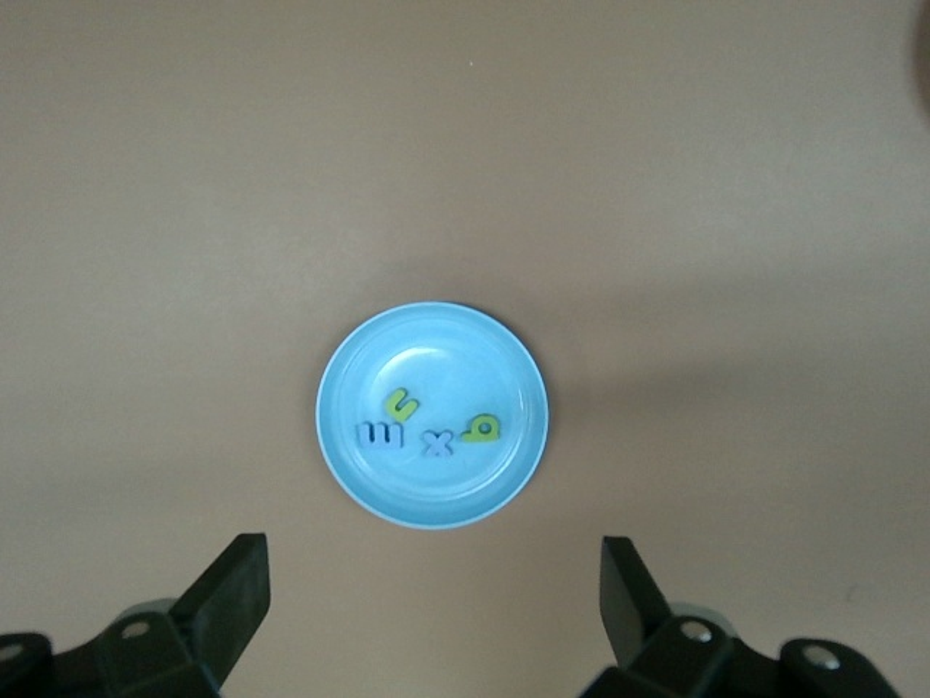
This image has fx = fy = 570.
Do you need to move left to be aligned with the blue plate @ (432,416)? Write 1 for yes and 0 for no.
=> 1
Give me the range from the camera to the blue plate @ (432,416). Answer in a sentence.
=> I'd estimate 506 millimeters.
